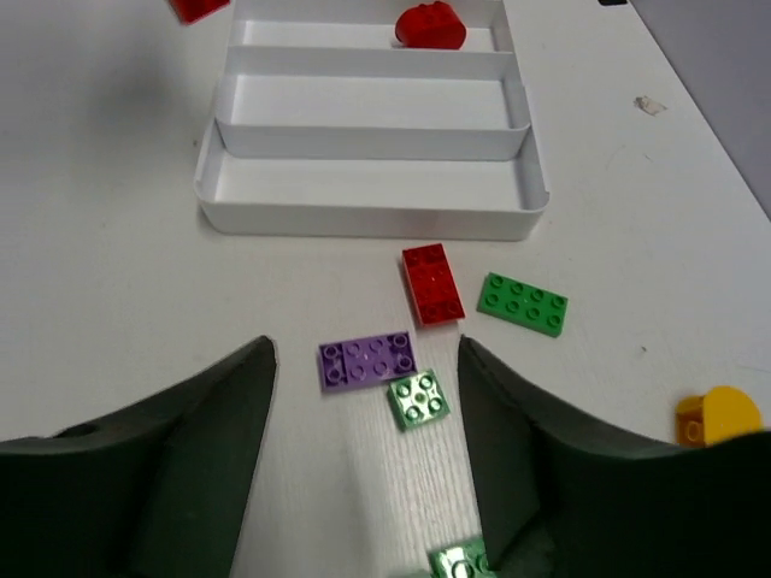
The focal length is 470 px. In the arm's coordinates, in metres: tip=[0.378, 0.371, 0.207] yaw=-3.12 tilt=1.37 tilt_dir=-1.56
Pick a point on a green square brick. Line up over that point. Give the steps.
Green square brick: at (461, 560)
Where the gripper would land: (350, 449)
Gap right in the image ≈ 0.070 m
Gap up in the image ≈ -0.066 m
Image right, in the arm's axes = (cos(yaw), sin(yaw)) = (cos(-3.12), sin(-3.12)) = (-1.000, -0.022)
Image up, in the arm's axes = (-sin(yaw), cos(yaw)) = (0.022, -1.000)
Move = gap right × image right + gap up × image up = 0.070 × (-1.000, -0.022) + (-0.066) × (0.022, -1.000) = (-0.071, 0.064) m
Goal = tip + move = (0.378, 0.371) + (-0.071, 0.064) = (0.307, 0.435) m
Length of the move = √((-0.071)² + 0.064²) = 0.096 m
Lined up already (within 0.02 m)? 0.096 ≥ 0.02, so no
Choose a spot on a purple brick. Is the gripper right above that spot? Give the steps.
Purple brick: at (365, 361)
Where the gripper would land: (350, 449)
Gap right in the image ≈ 0.007 m
Gap up in the image ≈ 0.054 m
Image right, in the arm's axes = (cos(yaw), sin(yaw)) = (cos(-3.12), sin(-3.12)) = (-1.000, -0.022)
Image up, in the arm's axes = (-sin(yaw), cos(yaw)) = (0.022, -1.000)
Move = gap right × image right + gap up × image up = 0.007 × (-1.000, -0.022) + 0.054 × (0.022, -1.000) = (-0.006, -0.054) m
Goal = tip + move = (0.378, 0.371) + (-0.006, -0.054) = (0.372, 0.317) m
Length of the move = √((-0.006)² + (-0.054)²) = 0.054 m
Lined up (within 0.02 m)? 0.054 ≥ 0.02, so no
